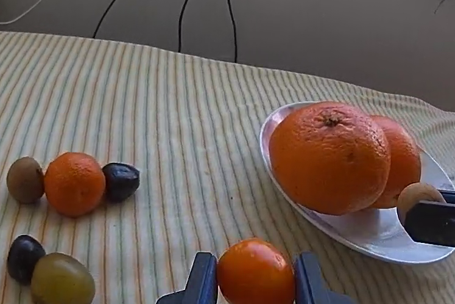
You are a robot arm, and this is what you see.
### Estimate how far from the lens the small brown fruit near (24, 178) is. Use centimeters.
approx. 18.7 cm

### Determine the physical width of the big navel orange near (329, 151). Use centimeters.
approx. 6.9 cm

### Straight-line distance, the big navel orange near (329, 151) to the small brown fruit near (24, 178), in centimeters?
approx. 17.4 cm

